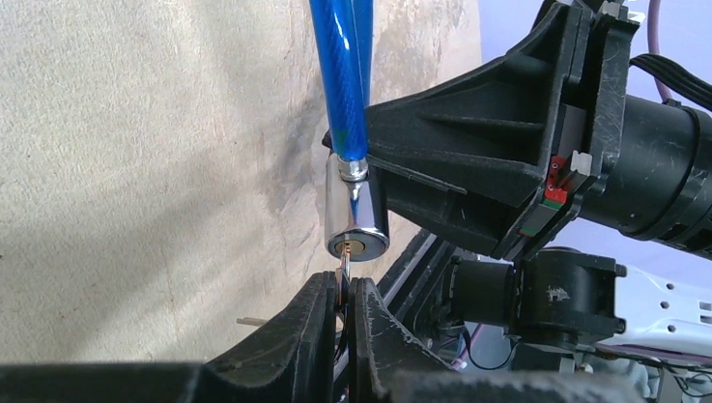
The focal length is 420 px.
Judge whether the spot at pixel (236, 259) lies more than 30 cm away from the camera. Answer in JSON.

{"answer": false}

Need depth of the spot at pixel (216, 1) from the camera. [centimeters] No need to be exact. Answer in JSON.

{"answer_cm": 18}

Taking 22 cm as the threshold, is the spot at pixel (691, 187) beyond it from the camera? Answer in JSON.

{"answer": false}

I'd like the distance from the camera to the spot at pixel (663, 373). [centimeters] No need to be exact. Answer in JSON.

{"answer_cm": 68}

